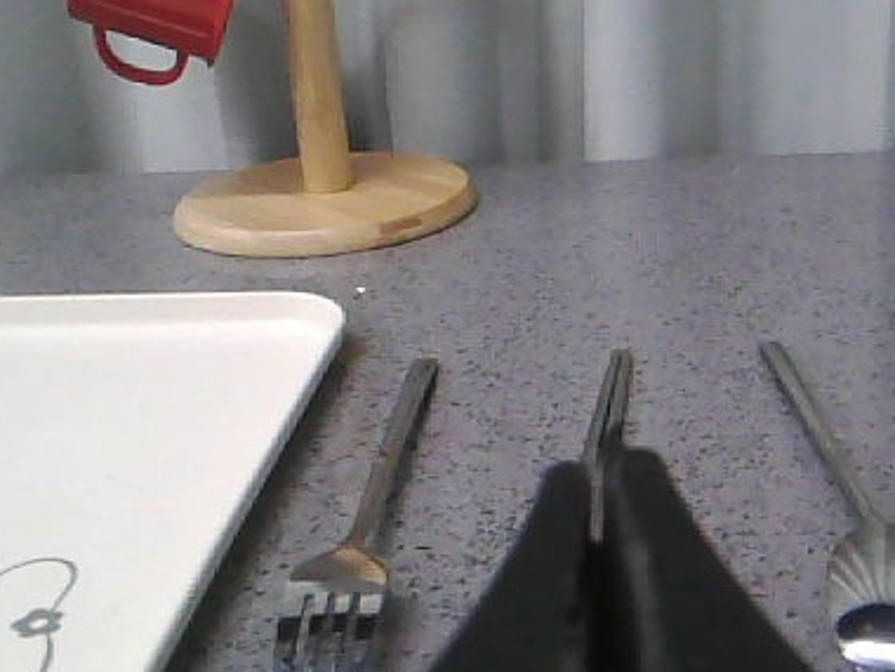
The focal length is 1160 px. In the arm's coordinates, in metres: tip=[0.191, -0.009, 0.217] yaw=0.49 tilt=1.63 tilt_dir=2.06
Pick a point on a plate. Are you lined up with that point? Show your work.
Plate: at (55, 458)
Where the gripper would land, going straight down: below the picture
Error right in the picture ≈ -0.175 m
Error up in the picture ≈ 0.219 m
Picture right, in the arm's axes = (cos(yaw), sin(yaw)) = (cos(0.49), sin(0.49)) = (0.882, 0.471)
Picture up, in the arm's axes = (-sin(yaw), cos(yaw)) = (-0.471, 0.882)
Move = error right · picture right + error up · picture up = -0.175 · (0.882, 0.471) + 0.219 · (-0.471, 0.882) = (-0.257, 0.111) m
Goal = tip + move = (0.191, -0.009) + (-0.257, 0.111) = (-0.066, 0.102) m
Length of the move = √((-0.257)² + 0.111²) = 0.280 m
Lined up (within 0.02 m)? 0.280 ≥ 0.02, so no
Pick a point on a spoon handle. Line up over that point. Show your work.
Spoon handle: at (776, 357)
Where the gripper would land, going straight down: below the picture
Error right in the picture ≈ 0.056 m
Error up in the picture ≈ 0.277 m
Picture right, in the arm's axes = (cos(yaw), sin(yaw)) = (cos(0.49), sin(0.49)) = (0.882, 0.471)
Picture up, in the arm's axes = (-sin(yaw), cos(yaw)) = (-0.471, 0.882)
Move = error right · picture right + error up · picture up = 0.056 · (0.882, 0.471) + 0.277 · (-0.471, 0.882) = (-0.081, 0.271) m
Goal = tip + move = (0.191, -0.009) + (-0.081, 0.271) = (0.110, 0.262) m
Length of the move = √((-0.081)² + 0.271²) = 0.283 m
Lined up already (within 0.02 m)? 0.283 ≥ 0.02, so no
